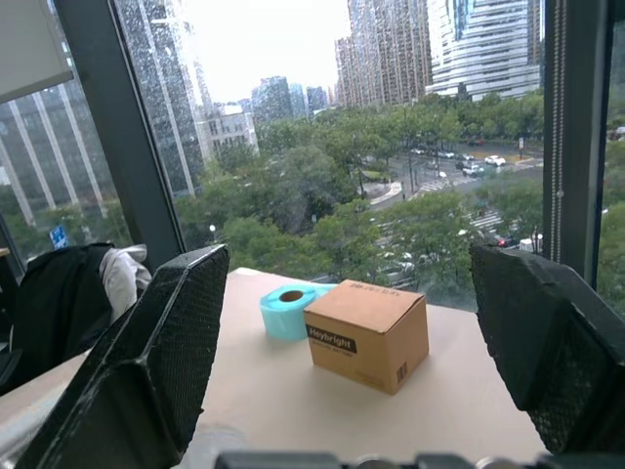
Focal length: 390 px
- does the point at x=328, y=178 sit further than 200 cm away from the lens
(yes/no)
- No.
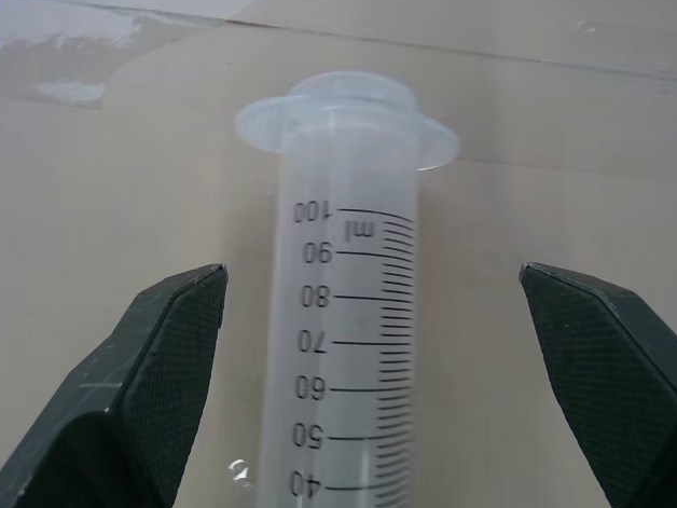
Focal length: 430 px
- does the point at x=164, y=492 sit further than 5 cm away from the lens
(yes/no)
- Yes.
